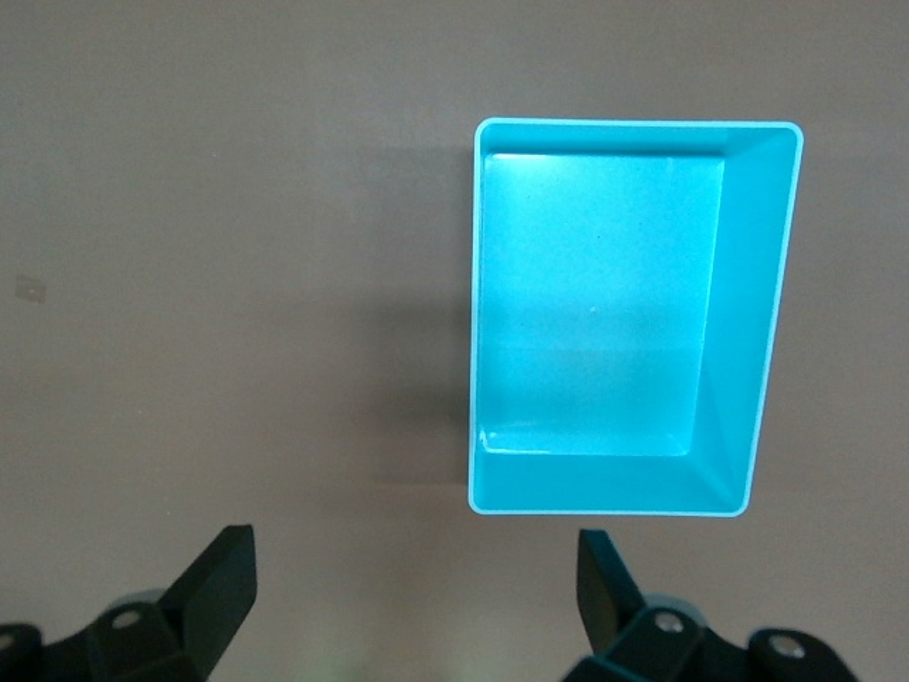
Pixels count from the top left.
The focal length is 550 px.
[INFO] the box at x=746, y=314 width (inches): 10
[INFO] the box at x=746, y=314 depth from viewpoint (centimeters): 46
